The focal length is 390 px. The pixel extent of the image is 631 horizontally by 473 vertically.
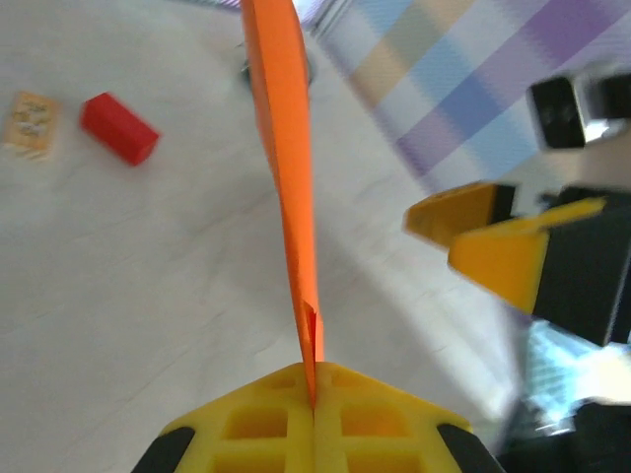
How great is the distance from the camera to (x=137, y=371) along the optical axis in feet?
0.893

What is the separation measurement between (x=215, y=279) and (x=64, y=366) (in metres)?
0.132

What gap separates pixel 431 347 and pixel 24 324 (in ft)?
1.363

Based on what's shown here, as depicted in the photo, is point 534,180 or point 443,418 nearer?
point 443,418

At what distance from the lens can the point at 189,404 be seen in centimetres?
28.1

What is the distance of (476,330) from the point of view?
0.558 meters

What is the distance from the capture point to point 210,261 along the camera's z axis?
13.95 inches

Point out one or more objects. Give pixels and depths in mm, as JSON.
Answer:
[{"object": "small tan block", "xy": [32, 123], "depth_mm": 305}]

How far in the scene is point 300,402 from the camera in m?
0.071

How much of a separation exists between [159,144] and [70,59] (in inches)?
4.63

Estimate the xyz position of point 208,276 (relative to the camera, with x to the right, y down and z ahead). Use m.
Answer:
(-0.090, 0.034, 0.345)

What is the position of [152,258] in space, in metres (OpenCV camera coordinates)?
(-0.131, 0.017, 0.322)

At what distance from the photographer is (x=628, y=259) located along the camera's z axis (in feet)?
0.479

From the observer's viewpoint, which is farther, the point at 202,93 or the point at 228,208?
the point at 202,93

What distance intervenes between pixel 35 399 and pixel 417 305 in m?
0.411

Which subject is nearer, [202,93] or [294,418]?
[294,418]

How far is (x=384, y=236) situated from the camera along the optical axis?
0.540 metres

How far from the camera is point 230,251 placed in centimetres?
37.3
